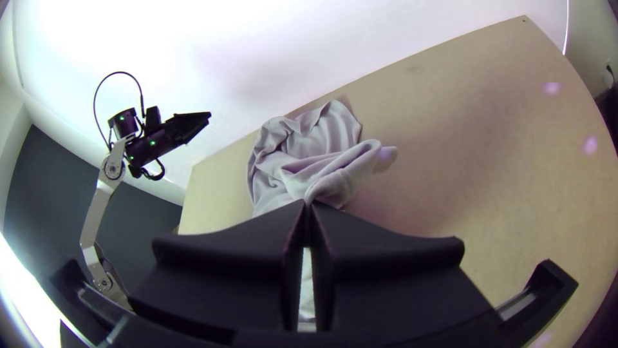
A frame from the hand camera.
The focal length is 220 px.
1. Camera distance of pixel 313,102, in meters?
0.523 m
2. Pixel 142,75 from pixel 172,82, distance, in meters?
0.102 m
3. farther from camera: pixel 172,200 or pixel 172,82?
pixel 172,200
